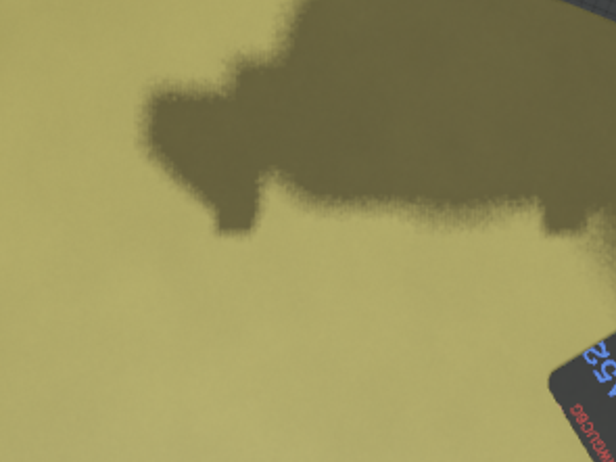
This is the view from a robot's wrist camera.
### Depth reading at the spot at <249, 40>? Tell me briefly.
Approximately 9.8 in.

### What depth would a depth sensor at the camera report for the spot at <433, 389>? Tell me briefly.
Somewhere near 9.3 in.

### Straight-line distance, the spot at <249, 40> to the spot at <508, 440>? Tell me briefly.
approx 4.4 in

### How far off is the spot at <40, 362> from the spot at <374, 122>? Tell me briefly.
About 3.8 in apart.

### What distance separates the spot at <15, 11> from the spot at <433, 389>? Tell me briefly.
About 5.4 in, straight-line.

